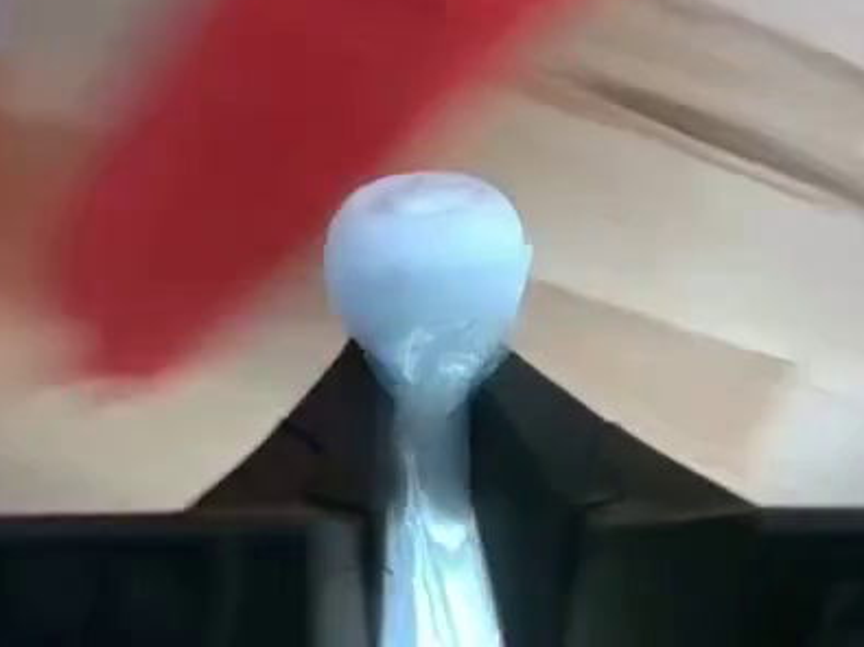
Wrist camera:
Would a line sliding down from the top of the photo reach the red bottle at x=333, y=101 before the thin white strip at x=432, y=433?
Yes

With equal real widths, which would appear narrower in the image: the thin white strip at x=432, y=433 or the red bottle at x=333, y=101?
The red bottle

